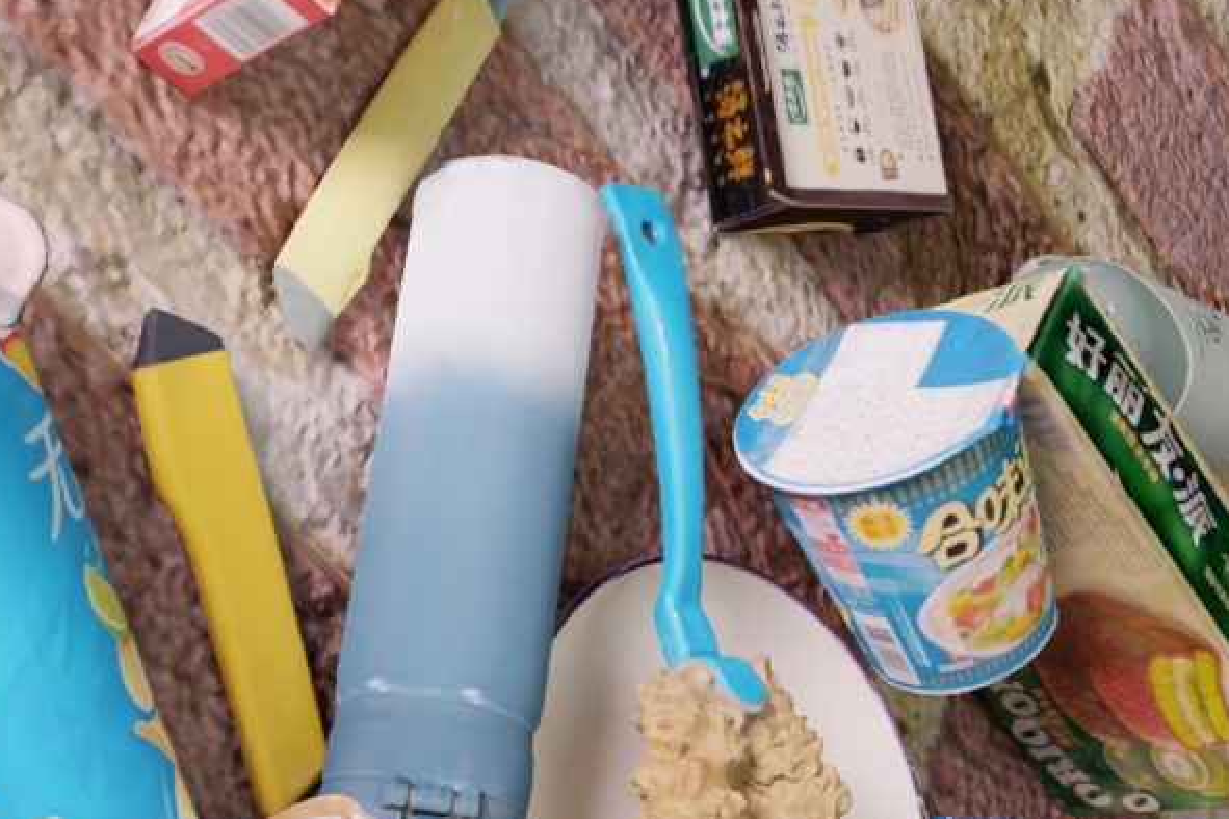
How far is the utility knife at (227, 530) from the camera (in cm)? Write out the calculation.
Edge pixels: (160, 311), (295, 803)
Real size parallel to the image plane ≈ 15.0 cm
Size in the image = √((295 − 160)² + (803 − 311)²) = 510 px
Focal length ≈ 1910 px
Depth = focal length × real size / size in the image = 1910 × 15.0 / 510 = 56.2 cm
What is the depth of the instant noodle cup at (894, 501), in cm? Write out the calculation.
Edge pixels: (913, 309), (913, 693)
Real size parallel to the image plane ≈ 13.3 cm
Size in the image = 693 − 309 = 384 px
Depth = focal length × real size / size in the image = 1910 × 13.3 / 384 = 66.2 cm
